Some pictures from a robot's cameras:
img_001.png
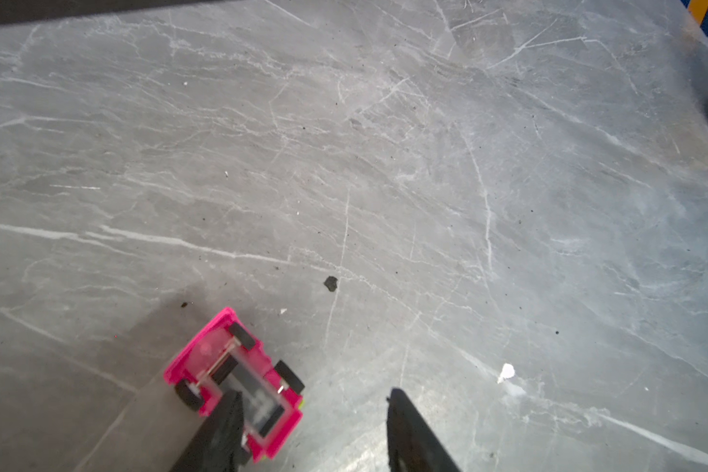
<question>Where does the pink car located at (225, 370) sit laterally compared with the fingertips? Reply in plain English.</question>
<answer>Centering the tool tip on the pink car located at (225, 370) calls for a sideways translation of 0.030 meters to the left.</answer>
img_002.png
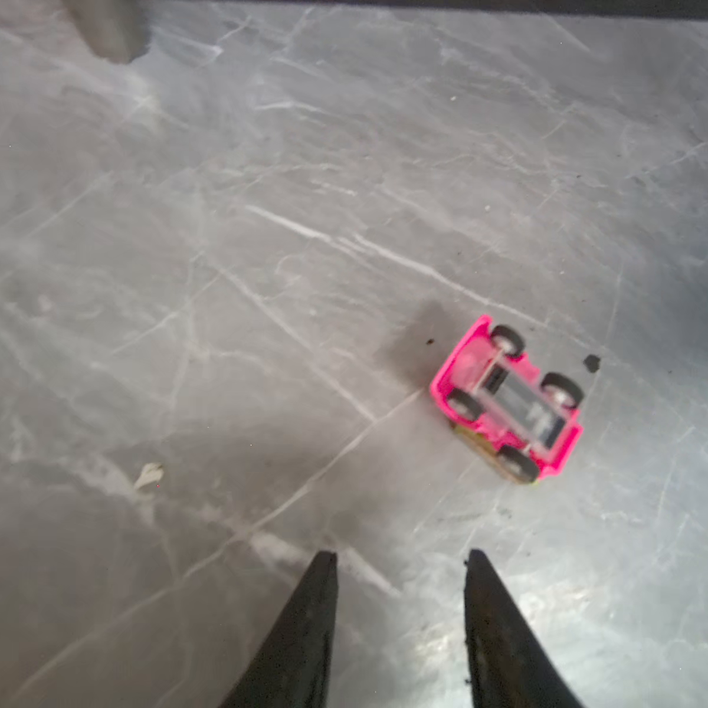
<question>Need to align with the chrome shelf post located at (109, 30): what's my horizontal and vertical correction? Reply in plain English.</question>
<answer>To point right at the chrome shelf post located at (109, 30), I need to shift 0.101 meters to the left and 0.118 meters up.</answer>
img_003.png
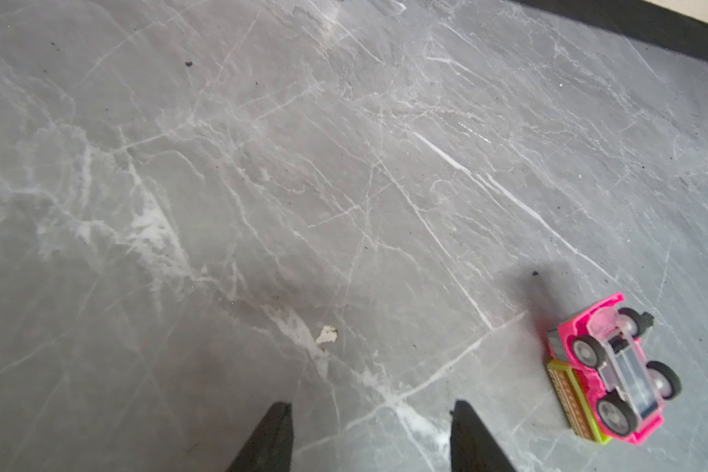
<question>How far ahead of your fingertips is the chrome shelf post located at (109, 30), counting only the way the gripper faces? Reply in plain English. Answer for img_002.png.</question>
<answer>Along the gripper's pointing direction, the chrome shelf post located at (109, 30) lies ahead of the fingertips by 0.112 meters.</answer>
